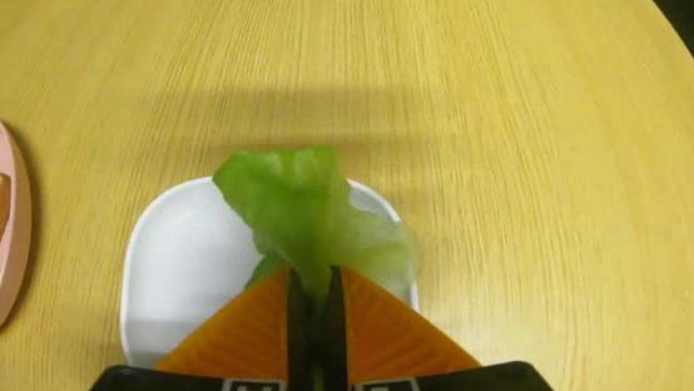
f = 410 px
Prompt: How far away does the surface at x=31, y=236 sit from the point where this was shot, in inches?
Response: 8.2 inches

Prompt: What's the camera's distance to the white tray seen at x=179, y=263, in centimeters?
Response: 20.6 centimeters

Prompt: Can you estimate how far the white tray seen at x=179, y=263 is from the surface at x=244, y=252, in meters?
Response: 0.037 meters

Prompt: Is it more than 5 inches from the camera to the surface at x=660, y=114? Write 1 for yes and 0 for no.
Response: 1

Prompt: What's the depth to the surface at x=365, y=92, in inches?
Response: 10.0 inches

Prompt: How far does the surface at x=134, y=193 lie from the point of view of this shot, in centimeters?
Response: 22.4 centimeters

